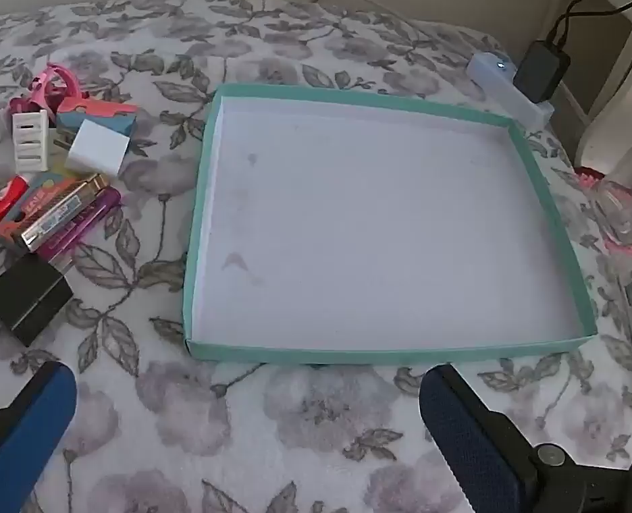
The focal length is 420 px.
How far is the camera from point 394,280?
0.946 feet

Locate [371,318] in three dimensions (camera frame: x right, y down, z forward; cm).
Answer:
(3.7, 4.0, 27.0)

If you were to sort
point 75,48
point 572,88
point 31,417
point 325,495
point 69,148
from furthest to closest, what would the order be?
point 572,88 > point 75,48 > point 69,148 > point 325,495 > point 31,417

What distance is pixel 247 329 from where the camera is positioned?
0.253 m

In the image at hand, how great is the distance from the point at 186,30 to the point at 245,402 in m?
0.424

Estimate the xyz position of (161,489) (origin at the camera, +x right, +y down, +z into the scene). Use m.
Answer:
(-0.080, 0.131, 0.193)

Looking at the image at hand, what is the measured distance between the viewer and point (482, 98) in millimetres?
442

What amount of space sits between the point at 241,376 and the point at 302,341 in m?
0.044

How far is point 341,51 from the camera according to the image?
0.441m

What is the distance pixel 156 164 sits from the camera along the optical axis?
31.4 centimetres

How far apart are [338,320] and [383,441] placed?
0.082 meters

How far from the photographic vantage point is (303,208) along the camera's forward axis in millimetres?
308

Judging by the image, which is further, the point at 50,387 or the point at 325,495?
the point at 325,495

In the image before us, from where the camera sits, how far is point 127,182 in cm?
30.0

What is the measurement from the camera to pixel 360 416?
237mm

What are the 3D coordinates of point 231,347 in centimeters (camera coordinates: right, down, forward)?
(-4.5, 5.0, 22.1)

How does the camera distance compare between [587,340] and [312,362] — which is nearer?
[312,362]

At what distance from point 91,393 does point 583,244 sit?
0.428 m

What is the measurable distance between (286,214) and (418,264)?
4.07 inches

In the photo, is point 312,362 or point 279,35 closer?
point 312,362

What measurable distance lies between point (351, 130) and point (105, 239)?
0.753 feet

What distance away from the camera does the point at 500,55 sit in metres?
0.521

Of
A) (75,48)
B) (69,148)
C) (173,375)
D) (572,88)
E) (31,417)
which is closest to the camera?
(31,417)
